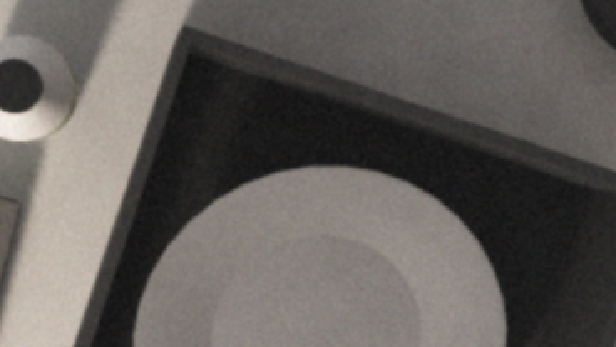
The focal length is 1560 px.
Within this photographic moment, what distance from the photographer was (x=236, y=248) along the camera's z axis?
95.9cm

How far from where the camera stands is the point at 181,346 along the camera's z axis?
3.177 feet

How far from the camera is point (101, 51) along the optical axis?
1.012 meters

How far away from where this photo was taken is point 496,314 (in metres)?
0.980

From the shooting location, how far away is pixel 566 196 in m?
1.049

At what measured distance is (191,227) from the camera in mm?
937

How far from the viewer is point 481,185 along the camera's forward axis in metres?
1.042

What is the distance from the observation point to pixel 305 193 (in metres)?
0.947
